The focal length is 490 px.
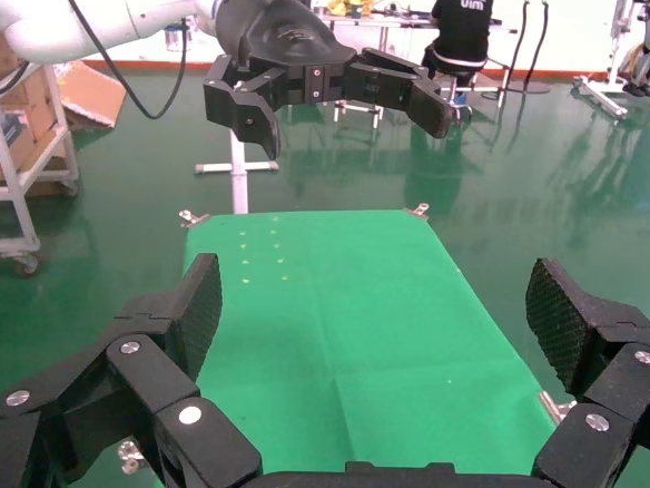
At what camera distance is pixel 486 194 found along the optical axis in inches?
113.66

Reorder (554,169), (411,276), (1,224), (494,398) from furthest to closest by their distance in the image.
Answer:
(554,169) > (1,224) > (411,276) > (494,398)

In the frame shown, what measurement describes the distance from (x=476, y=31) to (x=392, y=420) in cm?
346.6

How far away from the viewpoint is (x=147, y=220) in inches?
95.25

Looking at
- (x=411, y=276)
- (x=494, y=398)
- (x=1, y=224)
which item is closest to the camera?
(x=494, y=398)

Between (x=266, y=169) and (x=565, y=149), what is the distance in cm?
214.7

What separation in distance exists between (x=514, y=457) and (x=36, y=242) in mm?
1993

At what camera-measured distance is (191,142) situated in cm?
324.2

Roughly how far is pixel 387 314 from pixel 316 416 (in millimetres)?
266

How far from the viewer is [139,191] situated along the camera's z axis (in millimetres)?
2667

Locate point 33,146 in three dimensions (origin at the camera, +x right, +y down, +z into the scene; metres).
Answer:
(-1.197, -0.402, 2.040)

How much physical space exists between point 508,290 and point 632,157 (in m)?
1.97

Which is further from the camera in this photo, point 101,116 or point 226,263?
point 101,116

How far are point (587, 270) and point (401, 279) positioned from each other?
5.416 feet

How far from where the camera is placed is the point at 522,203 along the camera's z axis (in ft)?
9.19

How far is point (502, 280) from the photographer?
221.1 centimetres

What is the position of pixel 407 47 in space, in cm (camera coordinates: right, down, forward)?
(75.3, -178.3, 436.0)

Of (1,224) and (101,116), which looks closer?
(1,224)

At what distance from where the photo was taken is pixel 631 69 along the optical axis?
444.0 centimetres

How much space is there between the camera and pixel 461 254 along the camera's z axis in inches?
93.65

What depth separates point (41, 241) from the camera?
2250 mm

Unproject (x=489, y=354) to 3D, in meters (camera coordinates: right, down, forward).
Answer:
(0.289, 0.195, 0.841)
